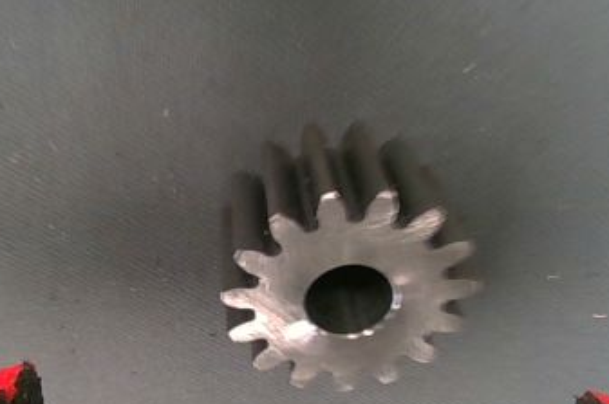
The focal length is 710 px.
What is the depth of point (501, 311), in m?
0.15
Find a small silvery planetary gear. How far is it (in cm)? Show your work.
Pixel: (346, 282)
Edges: (229, 249), (456, 265)
Span in the image = √((456 - 229)² + (265 - 249)²) = 228 px
True span ≈ 3.5 cm
Depth = focal length × true span / span in the image = 710 × 3.5 / 228 = 10.9 cm
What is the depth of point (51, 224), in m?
0.13
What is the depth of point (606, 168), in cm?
12.8
